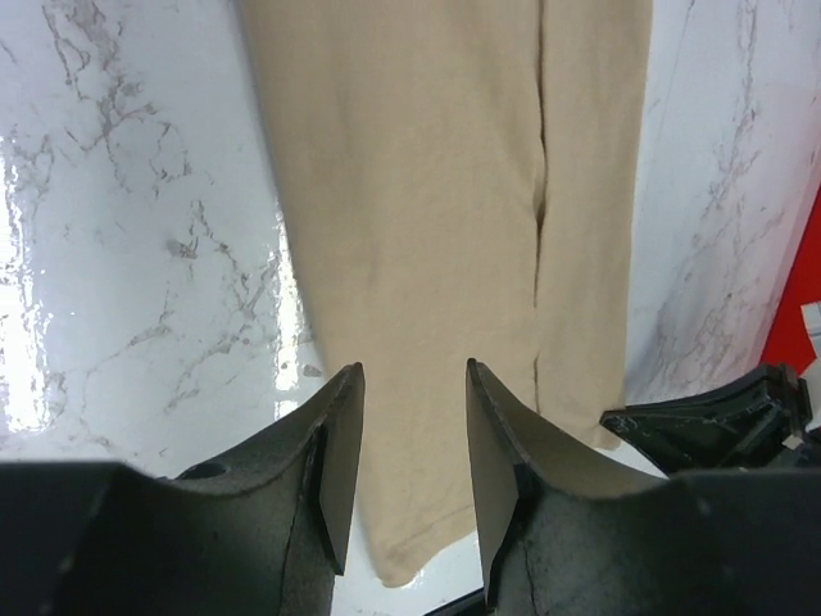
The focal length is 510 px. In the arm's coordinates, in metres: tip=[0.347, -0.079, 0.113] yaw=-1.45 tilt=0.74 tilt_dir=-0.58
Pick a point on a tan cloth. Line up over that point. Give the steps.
Tan cloth: at (406, 108)
Spot straight below the gripper: (299, 286)
Gap right in the picture ≈ 0.056 m
Gap up in the picture ≈ 0.078 m
Picture right, in the arm's axes = (cos(yaw), sin(yaw)) = (cos(-1.45), sin(-1.45)) = (0.121, -0.993)
Picture up, in the arm's axes = (-sin(yaw), cos(yaw)) = (0.993, 0.121)
Move = gap right × picture right + gap up × picture up = 0.056 × (0.121, -0.993) + 0.078 × (0.993, 0.121) = (0.084, -0.046) m
Goal = tip + move = (0.347, -0.079) + (0.084, -0.046) = (0.431, -0.125) m
Distance to move = √(0.084² + (-0.046)²) = 0.096 m
Lined up before moving (within 0.02 m)? 0.096 ≥ 0.02, so no
